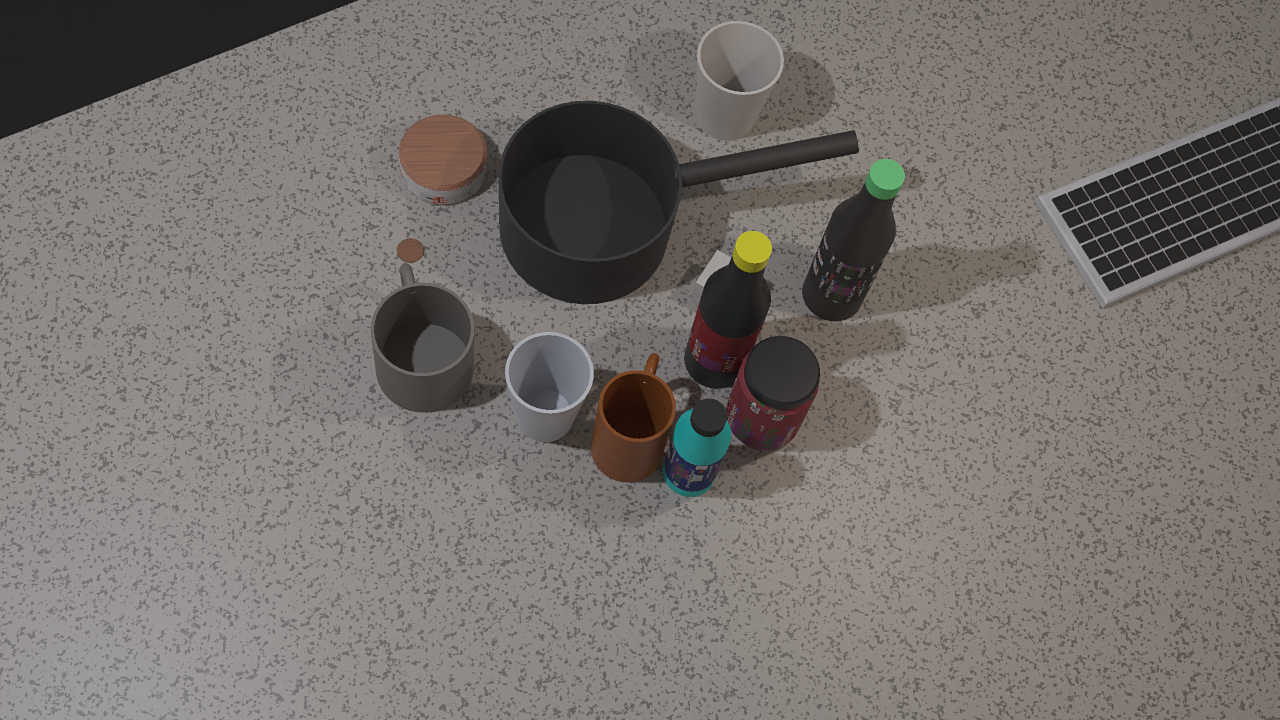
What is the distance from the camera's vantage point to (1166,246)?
64.73 inches

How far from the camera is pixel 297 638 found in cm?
142.3

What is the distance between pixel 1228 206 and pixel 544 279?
69.9 cm

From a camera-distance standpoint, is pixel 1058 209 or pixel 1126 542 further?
pixel 1058 209

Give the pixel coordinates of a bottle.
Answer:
(697, 448)

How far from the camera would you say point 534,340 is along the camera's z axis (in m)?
1.452

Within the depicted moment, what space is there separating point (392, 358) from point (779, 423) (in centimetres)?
36.4

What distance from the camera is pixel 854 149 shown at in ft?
5.035

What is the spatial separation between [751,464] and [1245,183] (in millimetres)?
603

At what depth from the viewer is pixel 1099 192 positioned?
1.661m

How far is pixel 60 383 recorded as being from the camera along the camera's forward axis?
1495mm

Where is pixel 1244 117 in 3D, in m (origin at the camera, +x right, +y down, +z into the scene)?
(0.629, -0.252, 1.718)

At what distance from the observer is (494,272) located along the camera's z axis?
158.0 centimetres

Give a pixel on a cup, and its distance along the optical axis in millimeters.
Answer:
(548, 384), 1525 millimeters

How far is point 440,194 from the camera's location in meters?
1.582

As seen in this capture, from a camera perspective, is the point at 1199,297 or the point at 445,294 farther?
the point at 1199,297

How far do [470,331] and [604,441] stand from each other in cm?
15.8

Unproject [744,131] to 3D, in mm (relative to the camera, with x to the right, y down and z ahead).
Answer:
(105, -229, 1654)

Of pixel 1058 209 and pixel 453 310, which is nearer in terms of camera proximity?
pixel 453 310
